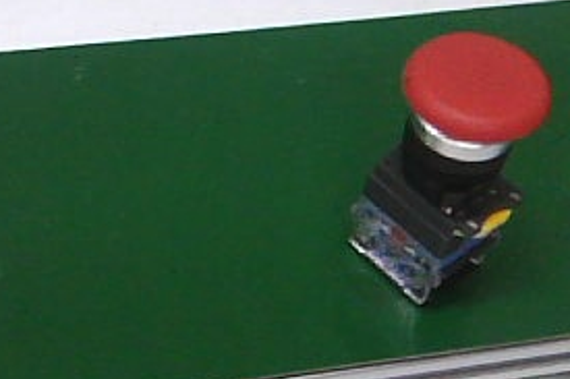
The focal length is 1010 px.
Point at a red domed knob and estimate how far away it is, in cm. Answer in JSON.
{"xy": [477, 85], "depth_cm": 26.6}
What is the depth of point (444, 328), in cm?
30.9
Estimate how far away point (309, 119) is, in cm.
35.8
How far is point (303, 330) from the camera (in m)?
0.31
